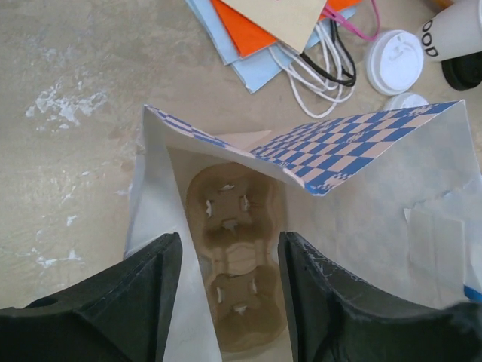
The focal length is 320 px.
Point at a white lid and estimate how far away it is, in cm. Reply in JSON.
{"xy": [395, 53], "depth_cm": 45.2}
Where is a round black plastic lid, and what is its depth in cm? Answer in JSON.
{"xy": [465, 69], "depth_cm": 51.7}
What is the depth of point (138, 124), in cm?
36.3
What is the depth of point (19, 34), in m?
0.319
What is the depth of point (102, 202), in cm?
35.3
